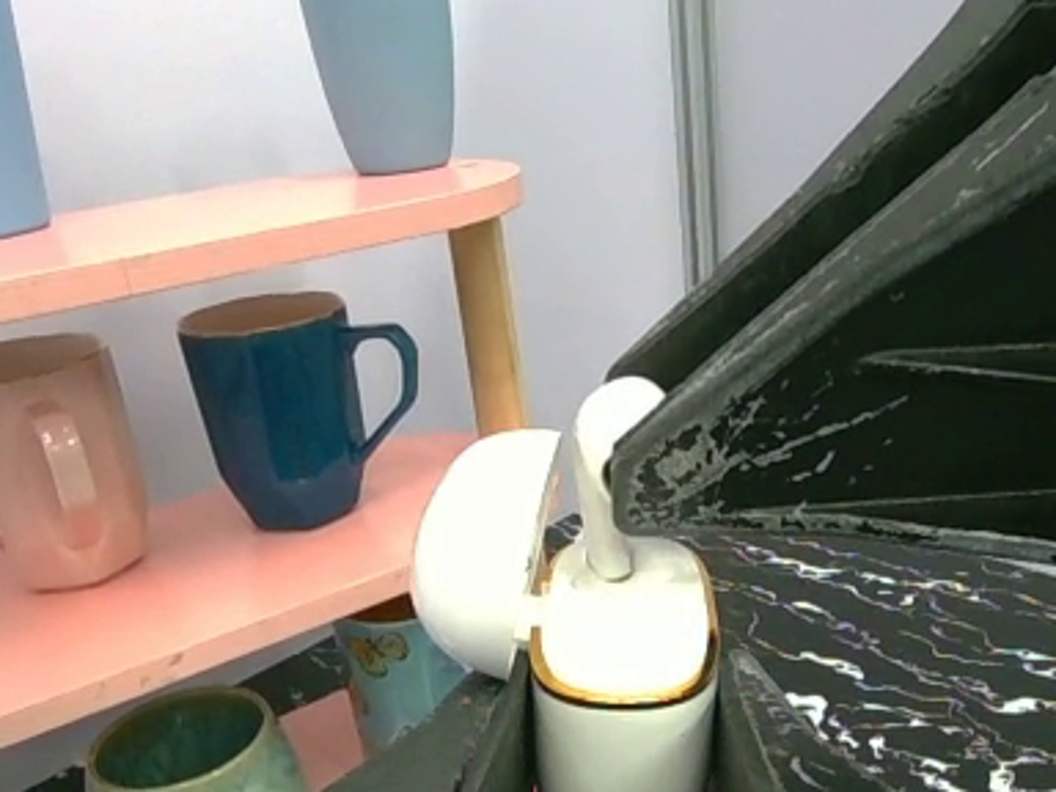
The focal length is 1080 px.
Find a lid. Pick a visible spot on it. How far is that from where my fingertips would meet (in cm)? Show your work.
Where the fingertips would meet: at (620, 677), depth ≈ 14.9 cm
Lid: at (479, 540), depth ≈ 12.2 cm
Ahead = object depth − fingertip depth = 12.2 − 14.9 = -2.7 cm
Right of the fingertips ≈ -1.6 cm
Down from the fingertips ≈ -1.9 cm
Straight-line distance = √(ahead² + right² + down²) = √((-2.7)² + (-1.6)² + (-1.9)²) = 3.7 cm
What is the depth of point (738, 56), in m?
0.947
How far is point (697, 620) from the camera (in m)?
0.129
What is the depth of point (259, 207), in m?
0.502
